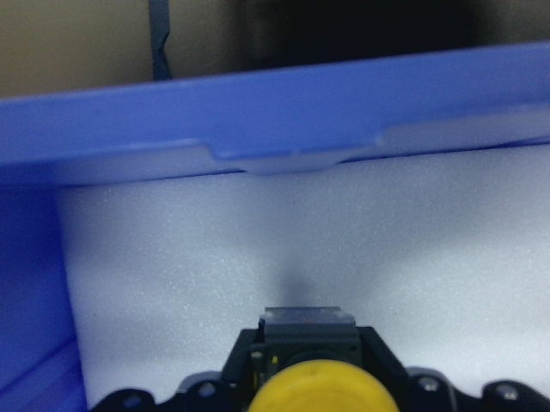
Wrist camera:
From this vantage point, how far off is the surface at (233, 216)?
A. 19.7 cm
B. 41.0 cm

A. 19.7 cm

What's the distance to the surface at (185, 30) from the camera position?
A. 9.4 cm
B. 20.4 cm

B. 20.4 cm

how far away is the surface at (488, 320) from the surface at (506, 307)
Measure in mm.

11 mm

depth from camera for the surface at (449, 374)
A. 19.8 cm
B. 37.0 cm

A. 19.8 cm

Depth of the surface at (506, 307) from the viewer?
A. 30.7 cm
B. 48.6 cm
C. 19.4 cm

C. 19.4 cm

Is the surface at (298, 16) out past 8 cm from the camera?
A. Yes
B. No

A. Yes

